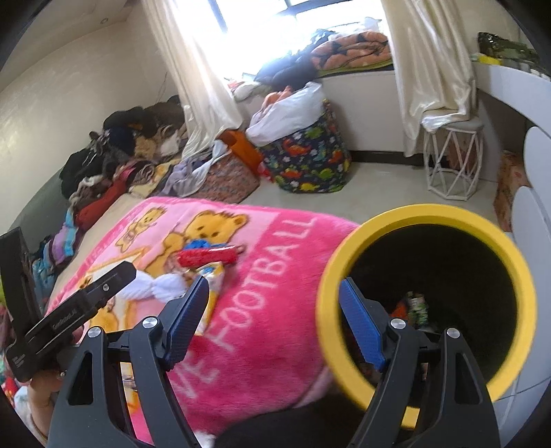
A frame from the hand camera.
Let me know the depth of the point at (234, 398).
6.6 inches
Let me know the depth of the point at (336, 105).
46.7 inches
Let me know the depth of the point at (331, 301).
7.7 inches
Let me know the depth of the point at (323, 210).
45.1 inches
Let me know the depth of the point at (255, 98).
58.1 inches
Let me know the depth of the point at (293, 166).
45.7 inches
